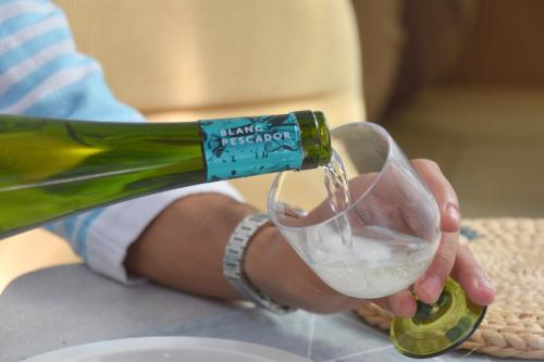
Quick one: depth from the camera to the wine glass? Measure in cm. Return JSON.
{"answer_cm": 73.8}
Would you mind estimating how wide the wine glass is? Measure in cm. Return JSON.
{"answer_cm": 7.5}
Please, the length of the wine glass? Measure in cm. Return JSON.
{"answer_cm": 13.5}
